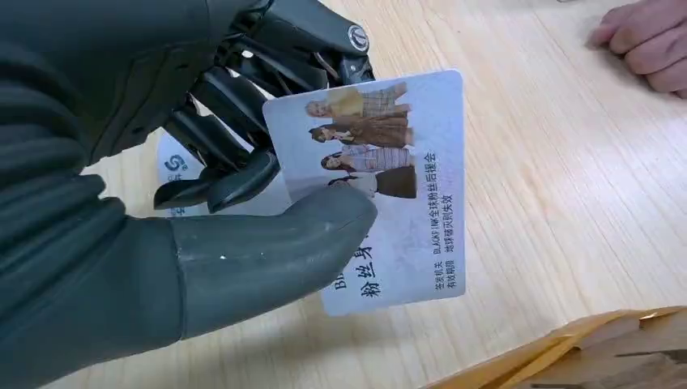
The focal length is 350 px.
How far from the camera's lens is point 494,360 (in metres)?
0.184

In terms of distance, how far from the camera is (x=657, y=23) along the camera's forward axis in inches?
11.72

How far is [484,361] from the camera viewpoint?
185 millimetres
